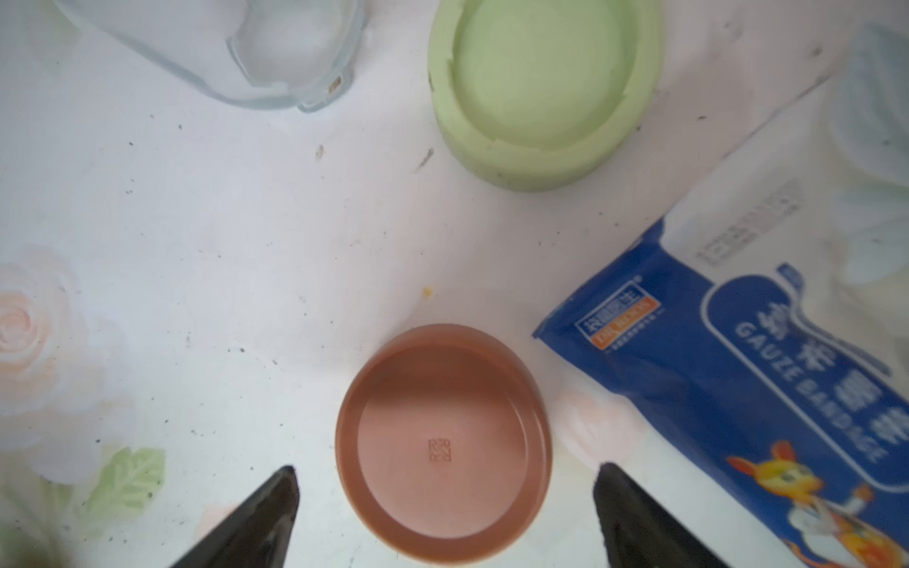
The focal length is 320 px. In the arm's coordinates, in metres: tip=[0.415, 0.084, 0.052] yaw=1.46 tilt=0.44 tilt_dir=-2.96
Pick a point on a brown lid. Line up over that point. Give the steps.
Brown lid: at (442, 433)
Going straight down, the gripper lands at: (456, 440)
Error right in the picture ≈ -0.005 m
Error up in the picture ≈ 0.001 m
Picture right, in the arm's axes = (cos(yaw), sin(yaw)) = (cos(1.46), sin(1.46)) = (0.111, 0.994)
Picture up, in the arm's axes = (-sin(yaw), cos(yaw)) = (-0.994, 0.111)
Move = error right × picture right + error up × picture up = -0.005 × (0.111, 0.994) + 0.001 × (-0.994, 0.111) = (-0.002, -0.005) m
Goal = tip + move = (0.415, 0.084) + (-0.002, -0.005) = (0.413, 0.079) m
Distance to move = √((-0.002)² + (-0.005)²) = 0.005 m
Lined up already (within 0.02 m)? 0.005 < 0.02, so yes
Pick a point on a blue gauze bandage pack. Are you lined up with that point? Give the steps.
Blue gauze bandage pack: at (737, 369)
Going straight down, the gripper lands at: (456, 440)
Error right in the picture ≈ 0.084 m
Error up in the picture ≈ 0.030 m
Picture right, in the arm's axes = (cos(yaw), sin(yaw)) = (cos(1.46), sin(1.46)) = (0.111, 0.994)
Picture up, in the arm's axes = (-sin(yaw), cos(yaw)) = (-0.994, 0.111)
Move = error right × picture right + error up × picture up = 0.084 × (0.111, 0.994) + 0.030 × (-0.994, 0.111) = (-0.020, 0.087) m
Goal = tip + move = (0.415, 0.084) + (-0.020, 0.087) = (0.395, 0.171) m
Distance to move = √((-0.020)² + 0.087²) = 0.089 m
Lined up (within 0.02 m)? 0.089 ≥ 0.02, so no
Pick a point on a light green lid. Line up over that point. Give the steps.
Light green lid: at (547, 89)
Going straight down, the gripper lands at: (456, 440)
Error right in the picture ≈ 0.033 m
Error up in the picture ≈ 0.123 m
Picture right, in the arm's axes = (cos(yaw), sin(yaw)) = (cos(1.46), sin(1.46)) = (0.111, 0.994)
Picture up, in the arm's axes = (-sin(yaw), cos(yaw)) = (-0.994, 0.111)
Move = error right × picture right + error up × picture up = 0.033 × (0.111, 0.994) + 0.123 × (-0.994, 0.111) = (-0.119, 0.046) m
Goal = tip + move = (0.415, 0.084) + (-0.119, 0.046) = (0.296, 0.130) m
Distance to move = √((-0.119)² + 0.046²) = 0.128 m
Lined up already (within 0.02 m)? 0.128 ≥ 0.02, so no
